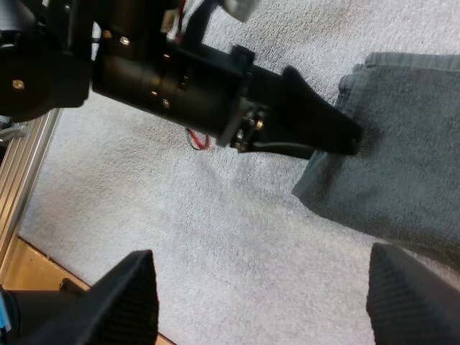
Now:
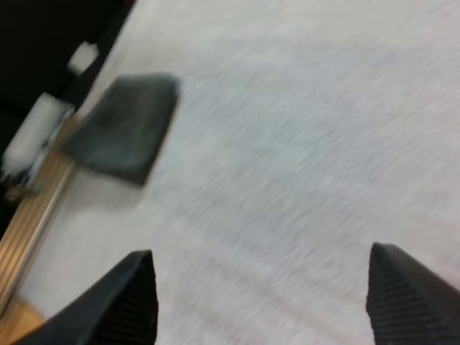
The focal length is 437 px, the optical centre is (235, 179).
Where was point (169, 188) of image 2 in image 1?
hidden
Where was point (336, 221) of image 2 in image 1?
hidden
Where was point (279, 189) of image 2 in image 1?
hidden
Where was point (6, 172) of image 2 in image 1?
out of view
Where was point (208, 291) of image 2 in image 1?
[215, 208]
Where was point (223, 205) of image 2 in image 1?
hidden
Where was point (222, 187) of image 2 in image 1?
hidden
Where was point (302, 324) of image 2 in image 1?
[311, 234]
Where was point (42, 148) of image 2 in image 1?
hidden
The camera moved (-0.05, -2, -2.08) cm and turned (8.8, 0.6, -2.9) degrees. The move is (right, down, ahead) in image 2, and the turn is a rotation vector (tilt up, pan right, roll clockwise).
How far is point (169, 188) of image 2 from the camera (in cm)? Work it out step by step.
Same point in image 1: hidden, so can't triangulate
Depth by eye ≈ 53.8 cm
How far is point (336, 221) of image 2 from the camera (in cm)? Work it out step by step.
Same point in image 1: hidden, so can't triangulate
Depth by eye ≈ 40.6 cm
